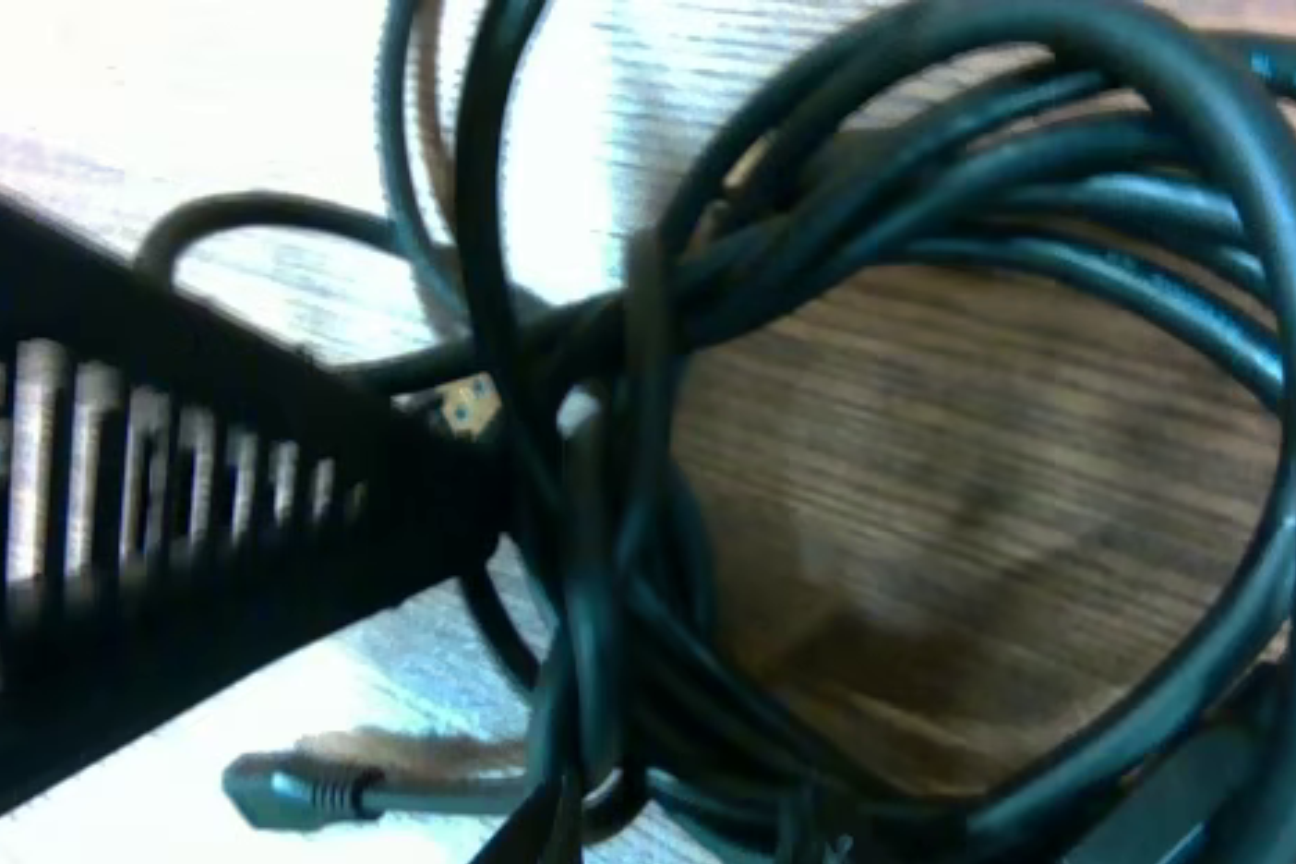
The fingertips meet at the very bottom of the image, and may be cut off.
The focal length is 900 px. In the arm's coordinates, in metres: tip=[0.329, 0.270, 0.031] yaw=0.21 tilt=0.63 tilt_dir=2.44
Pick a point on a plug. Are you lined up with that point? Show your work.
Plug: pixel (1147, 834)
Going straight down, the gripper lands at: (776, 767)
Offset right in the image ≈ 0.044 m
Offset up in the image ≈ 0.001 m
Image right, in the arm's axes = (cos(yaw), sin(yaw)) = (cos(0.21), sin(0.21)) = (0.978, 0.208)
Image up, in the arm's axes = (-sin(yaw), cos(yaw)) = (-0.208, 0.978)
Move = offset right * image right + offset up * image up = 0.044 * (0.978, 0.208) + 0.001 * (-0.208, 0.978) = (0.043, 0.010) m
Target = tip + move = (0.329, 0.270) + (0.043, 0.010) = (0.372, 0.280) m
Distance to move = sqrt(0.043^2 + 0.010^2) = 0.044 m
Lined up (within 0.02 m)? 0.044 >= 0.02, so no
